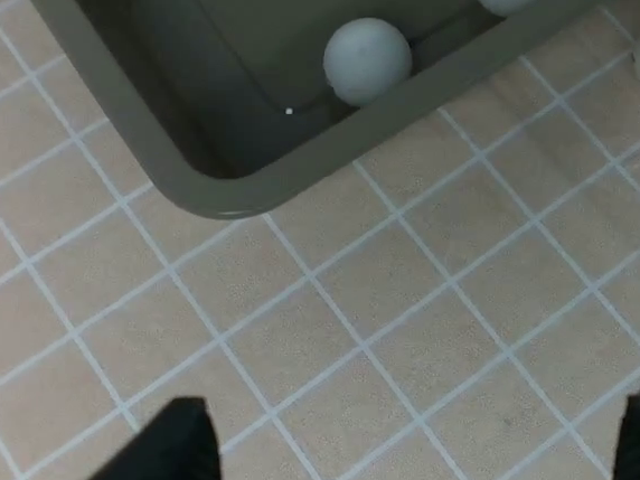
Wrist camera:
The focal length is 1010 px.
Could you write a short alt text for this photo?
A dark grey-green tray holding pale round objects sits on a beige tiled surface with light grout lines.
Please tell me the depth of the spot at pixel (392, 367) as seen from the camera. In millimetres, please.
431 mm
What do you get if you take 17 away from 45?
Taking 17 away from 45 leaves 28.
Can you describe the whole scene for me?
The view looks down on a beige tiled surface crossed by pale grout lines. A dark tray with a rounded corner sits at the top, with a pale ball inside and part of another pale object at the edge of the view. Dark gripper tips show at the bottom left and right edge.
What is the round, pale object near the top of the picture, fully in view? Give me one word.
Ball
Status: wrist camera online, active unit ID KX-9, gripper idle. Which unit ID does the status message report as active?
The active unit ID is KX-9.
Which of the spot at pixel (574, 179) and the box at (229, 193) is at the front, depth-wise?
the box at (229, 193)
